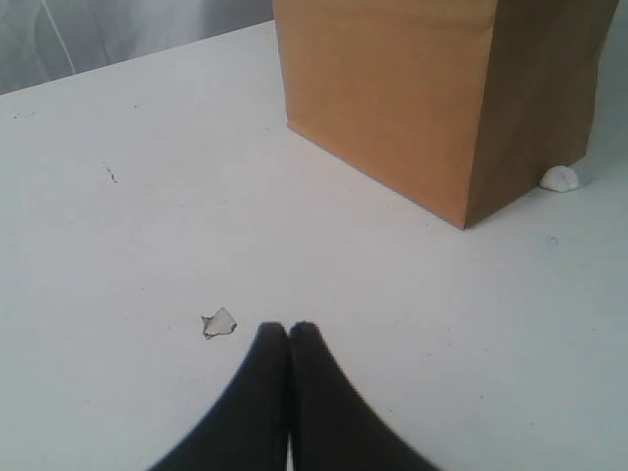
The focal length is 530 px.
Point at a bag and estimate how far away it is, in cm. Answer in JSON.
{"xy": [400, 92], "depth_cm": 34.6}
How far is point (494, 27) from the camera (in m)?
0.270
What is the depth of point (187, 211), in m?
0.420
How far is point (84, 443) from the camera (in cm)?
27.0
